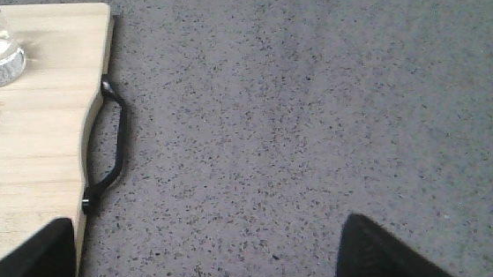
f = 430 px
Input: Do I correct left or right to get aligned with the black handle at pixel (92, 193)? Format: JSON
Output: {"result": "left"}
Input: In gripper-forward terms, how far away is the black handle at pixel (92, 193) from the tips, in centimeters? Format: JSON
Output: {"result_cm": 14.8}
